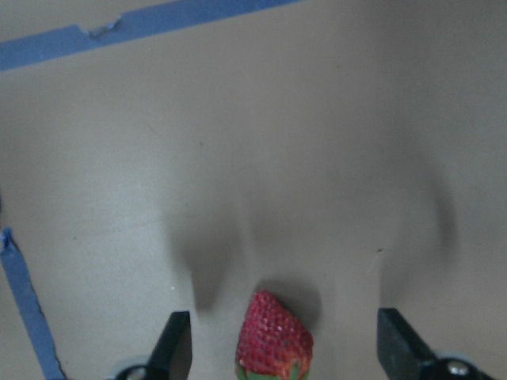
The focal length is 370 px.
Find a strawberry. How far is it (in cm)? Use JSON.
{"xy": [275, 344], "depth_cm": 13.4}
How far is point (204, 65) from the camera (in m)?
0.140
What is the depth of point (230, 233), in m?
0.154
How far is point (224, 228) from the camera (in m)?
0.153
